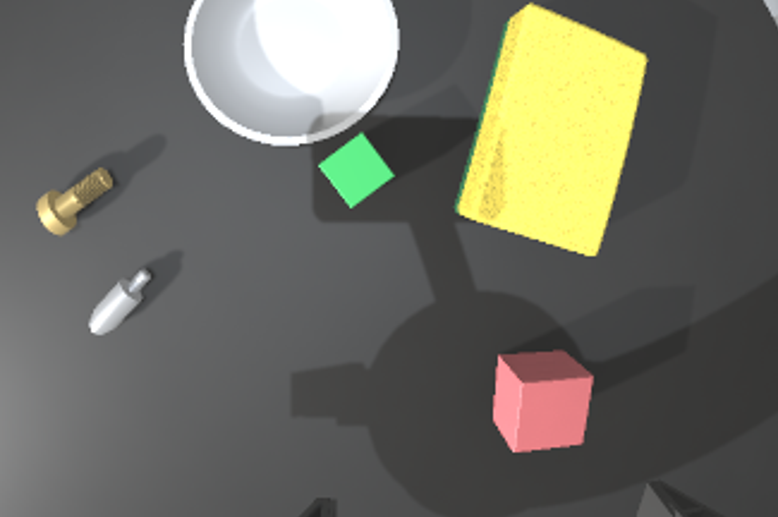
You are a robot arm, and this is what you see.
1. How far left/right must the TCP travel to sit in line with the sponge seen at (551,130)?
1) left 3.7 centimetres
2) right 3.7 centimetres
2) right 3.7 centimetres
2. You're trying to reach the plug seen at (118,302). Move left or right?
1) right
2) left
2) left
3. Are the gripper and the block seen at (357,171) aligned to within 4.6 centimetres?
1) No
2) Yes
1) No
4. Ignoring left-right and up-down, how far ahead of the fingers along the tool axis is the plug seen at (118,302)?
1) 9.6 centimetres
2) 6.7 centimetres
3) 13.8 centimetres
1) 9.6 centimetres
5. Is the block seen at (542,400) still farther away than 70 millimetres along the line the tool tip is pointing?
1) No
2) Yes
2) Yes
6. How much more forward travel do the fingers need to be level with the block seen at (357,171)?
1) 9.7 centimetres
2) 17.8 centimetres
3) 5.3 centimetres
1) 9.7 centimetres
